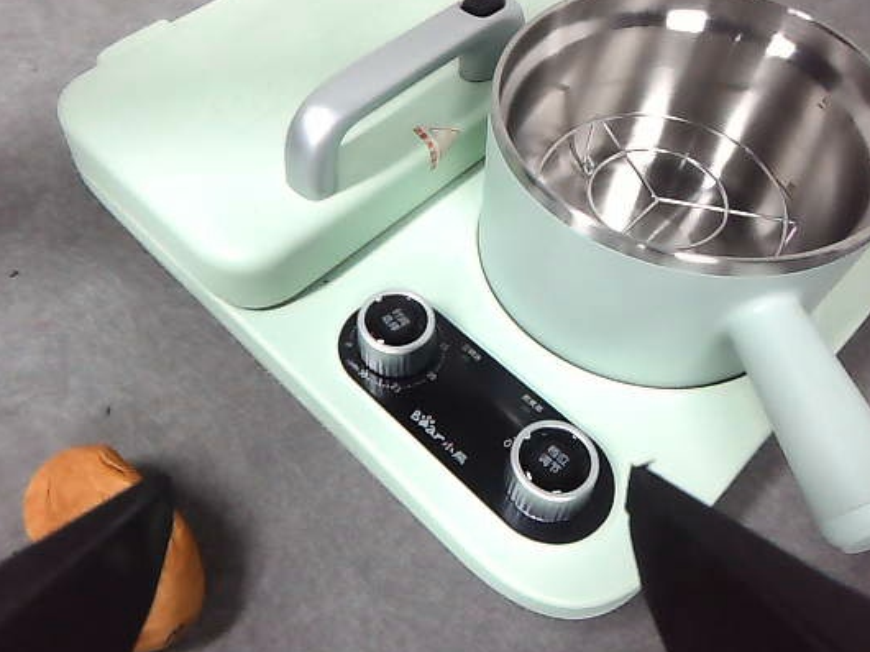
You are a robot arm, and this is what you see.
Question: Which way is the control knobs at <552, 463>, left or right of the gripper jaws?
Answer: right

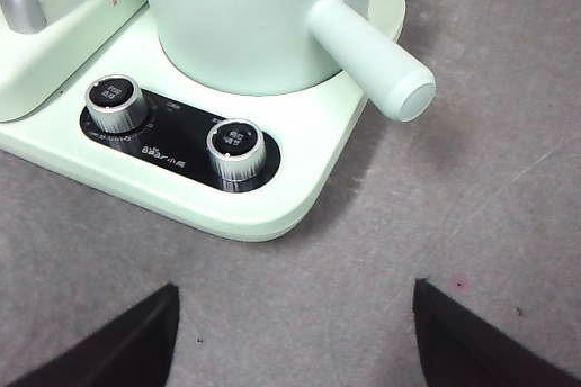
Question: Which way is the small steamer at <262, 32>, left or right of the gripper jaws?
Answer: left

